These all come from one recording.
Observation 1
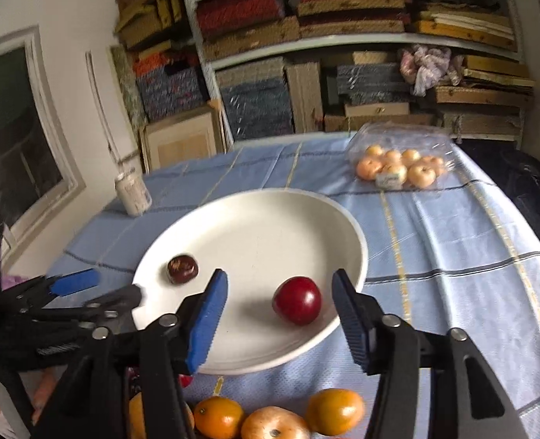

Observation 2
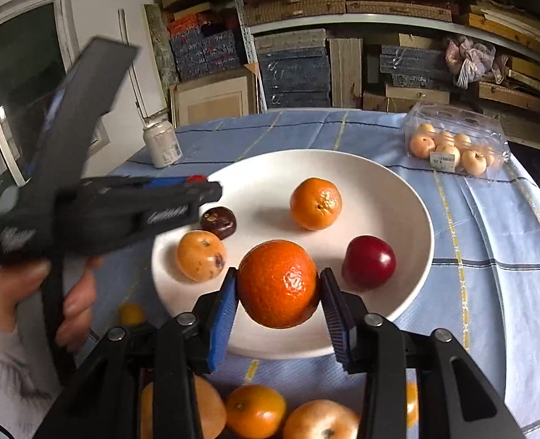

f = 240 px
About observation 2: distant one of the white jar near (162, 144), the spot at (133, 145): spot at (133, 145)
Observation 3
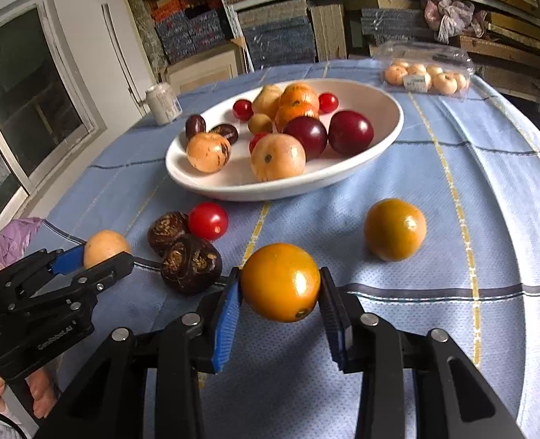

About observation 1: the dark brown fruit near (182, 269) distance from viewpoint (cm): 25.6
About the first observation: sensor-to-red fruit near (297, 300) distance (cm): 17.9
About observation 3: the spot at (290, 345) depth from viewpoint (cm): 11.9
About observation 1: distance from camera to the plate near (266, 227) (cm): 31.9
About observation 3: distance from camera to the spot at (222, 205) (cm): 21.4
